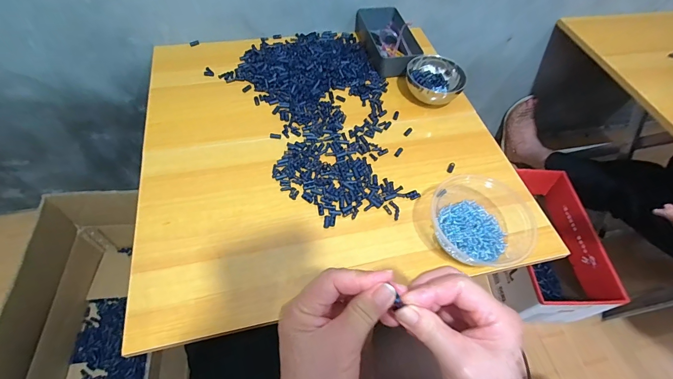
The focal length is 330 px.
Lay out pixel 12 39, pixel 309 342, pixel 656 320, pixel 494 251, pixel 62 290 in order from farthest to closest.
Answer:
pixel 656 320
pixel 62 290
pixel 12 39
pixel 494 251
pixel 309 342

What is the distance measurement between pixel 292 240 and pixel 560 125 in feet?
4.183

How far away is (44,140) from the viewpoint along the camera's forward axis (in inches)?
30.94

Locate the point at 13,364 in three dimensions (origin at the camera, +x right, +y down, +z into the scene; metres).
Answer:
(-0.592, 0.322, 0.605)

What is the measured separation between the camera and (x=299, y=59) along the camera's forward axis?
0.653 metres

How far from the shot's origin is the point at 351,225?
0.479 m

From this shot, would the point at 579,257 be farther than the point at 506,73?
No

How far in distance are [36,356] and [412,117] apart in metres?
0.886

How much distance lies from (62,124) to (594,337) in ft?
4.771

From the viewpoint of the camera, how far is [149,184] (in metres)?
0.490

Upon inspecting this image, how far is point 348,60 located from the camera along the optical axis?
26.32 inches

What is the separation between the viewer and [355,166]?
53.8 centimetres

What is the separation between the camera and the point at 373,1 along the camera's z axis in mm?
707

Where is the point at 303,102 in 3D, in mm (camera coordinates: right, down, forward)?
(-60, -160, 605)

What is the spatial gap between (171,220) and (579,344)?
3.412ft

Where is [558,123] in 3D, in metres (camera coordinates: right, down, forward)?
(0.857, -0.256, 1.272)

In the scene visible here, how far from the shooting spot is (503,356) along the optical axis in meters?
0.241

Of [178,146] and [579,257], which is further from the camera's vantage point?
[579,257]

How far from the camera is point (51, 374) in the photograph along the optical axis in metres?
0.698

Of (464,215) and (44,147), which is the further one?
(44,147)

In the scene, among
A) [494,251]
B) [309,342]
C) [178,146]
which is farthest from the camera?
[178,146]

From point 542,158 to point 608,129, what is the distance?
570 mm

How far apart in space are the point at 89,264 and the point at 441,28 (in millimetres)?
1048
